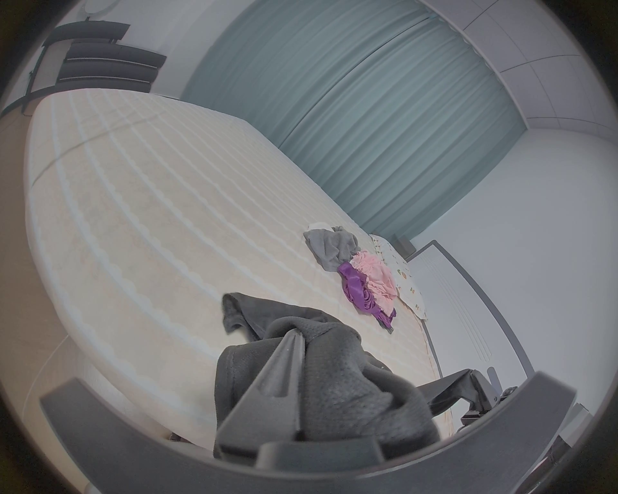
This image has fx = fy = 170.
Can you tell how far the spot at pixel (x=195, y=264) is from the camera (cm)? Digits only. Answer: 23.1
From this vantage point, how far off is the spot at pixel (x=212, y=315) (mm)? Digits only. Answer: 204
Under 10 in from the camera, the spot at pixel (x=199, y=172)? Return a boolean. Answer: False
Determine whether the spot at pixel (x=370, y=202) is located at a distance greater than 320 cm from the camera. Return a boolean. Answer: False
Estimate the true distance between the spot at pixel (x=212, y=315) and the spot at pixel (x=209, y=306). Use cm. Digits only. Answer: 1.4
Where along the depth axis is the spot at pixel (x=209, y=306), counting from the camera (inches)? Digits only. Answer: 8.3
